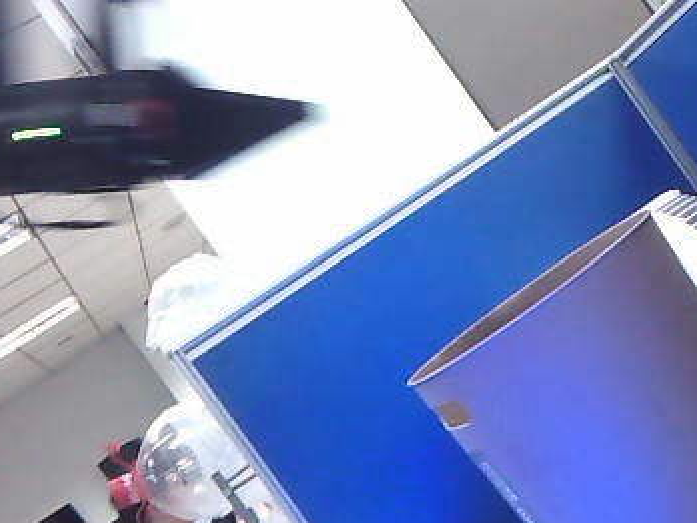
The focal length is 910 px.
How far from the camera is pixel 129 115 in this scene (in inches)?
18.48

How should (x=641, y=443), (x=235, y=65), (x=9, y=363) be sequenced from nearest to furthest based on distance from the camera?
(x=641, y=443) → (x=235, y=65) → (x=9, y=363)

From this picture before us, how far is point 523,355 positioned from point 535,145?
53.5 centimetres

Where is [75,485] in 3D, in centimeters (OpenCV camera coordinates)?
(-156.7, 130.5, 550.6)

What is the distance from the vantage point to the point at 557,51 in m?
2.338

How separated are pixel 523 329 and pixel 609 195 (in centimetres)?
54.9

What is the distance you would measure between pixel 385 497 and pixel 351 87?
1470 mm

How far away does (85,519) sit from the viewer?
5.449 m

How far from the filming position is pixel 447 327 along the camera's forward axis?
93.0 cm

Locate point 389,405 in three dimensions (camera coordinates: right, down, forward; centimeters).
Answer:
(4.0, 14.3, 89.9)

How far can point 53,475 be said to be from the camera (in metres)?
5.509

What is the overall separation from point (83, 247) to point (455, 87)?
393.1cm

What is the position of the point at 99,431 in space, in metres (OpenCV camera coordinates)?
(-1.450, 1.006, 5.577)

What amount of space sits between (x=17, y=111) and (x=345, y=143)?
172.3 centimetres

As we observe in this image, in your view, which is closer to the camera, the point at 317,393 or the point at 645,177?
the point at 317,393

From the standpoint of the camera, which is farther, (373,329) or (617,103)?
(617,103)

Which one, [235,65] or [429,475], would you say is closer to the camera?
[429,475]

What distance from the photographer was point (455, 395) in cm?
54.4

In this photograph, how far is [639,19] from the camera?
2.408 m

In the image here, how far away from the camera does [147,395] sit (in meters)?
5.633

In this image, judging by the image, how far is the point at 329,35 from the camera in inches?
87.18

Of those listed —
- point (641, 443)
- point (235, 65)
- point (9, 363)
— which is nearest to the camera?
point (641, 443)

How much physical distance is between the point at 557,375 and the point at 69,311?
17.852ft
